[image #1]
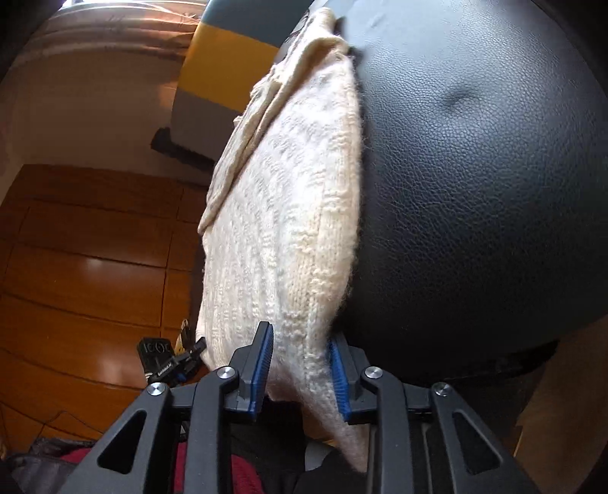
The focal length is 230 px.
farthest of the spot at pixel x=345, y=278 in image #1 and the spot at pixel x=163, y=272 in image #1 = spot at pixel x=163, y=272 in image #1
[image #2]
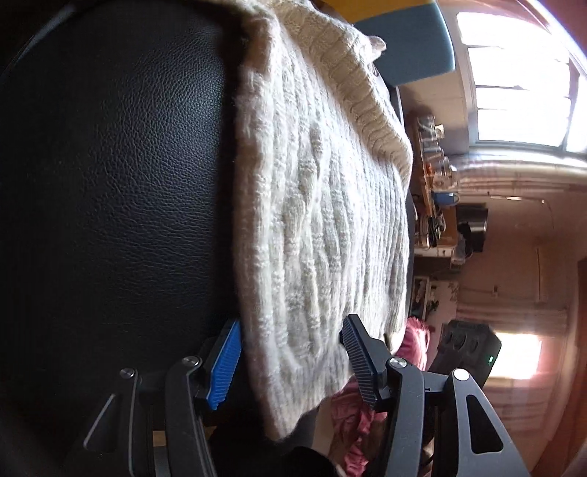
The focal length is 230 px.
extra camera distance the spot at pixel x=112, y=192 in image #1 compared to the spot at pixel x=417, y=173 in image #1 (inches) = 47
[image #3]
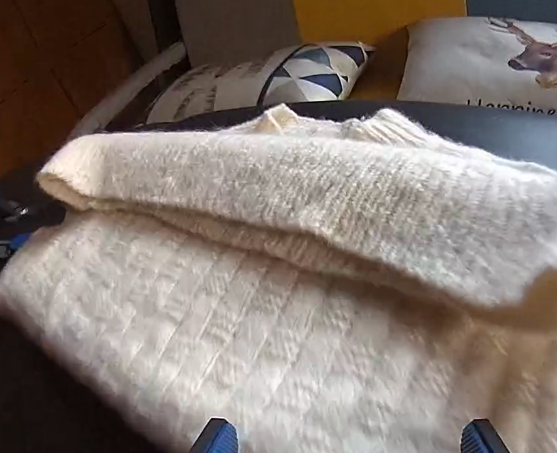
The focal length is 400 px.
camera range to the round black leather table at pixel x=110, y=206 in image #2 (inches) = 3
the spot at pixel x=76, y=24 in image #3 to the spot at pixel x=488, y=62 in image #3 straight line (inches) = 55
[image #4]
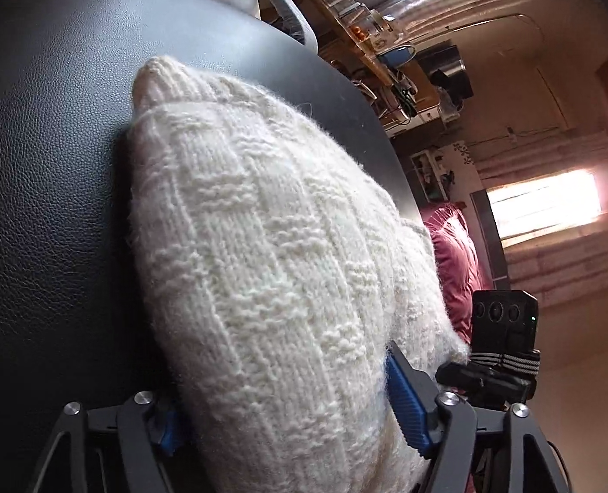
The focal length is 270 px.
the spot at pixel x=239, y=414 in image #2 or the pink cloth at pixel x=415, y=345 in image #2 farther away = pink cloth at pixel x=415, y=345 in image #2
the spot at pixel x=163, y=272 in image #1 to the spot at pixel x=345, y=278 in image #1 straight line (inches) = 60
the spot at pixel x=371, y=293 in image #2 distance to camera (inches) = 11
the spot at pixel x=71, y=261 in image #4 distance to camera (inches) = 4
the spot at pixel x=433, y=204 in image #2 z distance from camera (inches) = 58
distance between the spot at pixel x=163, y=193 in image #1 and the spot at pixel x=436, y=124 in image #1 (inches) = 74
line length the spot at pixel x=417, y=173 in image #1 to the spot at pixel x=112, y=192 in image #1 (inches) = 77
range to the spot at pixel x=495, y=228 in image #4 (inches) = 90
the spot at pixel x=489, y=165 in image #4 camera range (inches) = 87
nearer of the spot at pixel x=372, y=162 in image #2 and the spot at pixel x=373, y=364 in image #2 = spot at pixel x=373, y=364 in image #2
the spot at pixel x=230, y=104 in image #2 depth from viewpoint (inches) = 5
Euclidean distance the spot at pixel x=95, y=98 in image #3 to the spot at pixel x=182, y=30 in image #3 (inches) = 21
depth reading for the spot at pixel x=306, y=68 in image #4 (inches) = 15
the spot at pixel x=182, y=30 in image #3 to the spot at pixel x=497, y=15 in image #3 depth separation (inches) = 16
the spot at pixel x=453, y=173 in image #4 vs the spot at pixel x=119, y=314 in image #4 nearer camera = spot at pixel x=119, y=314 in image #4
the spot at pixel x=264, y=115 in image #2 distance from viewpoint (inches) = 5
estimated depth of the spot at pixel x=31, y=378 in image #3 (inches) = 11
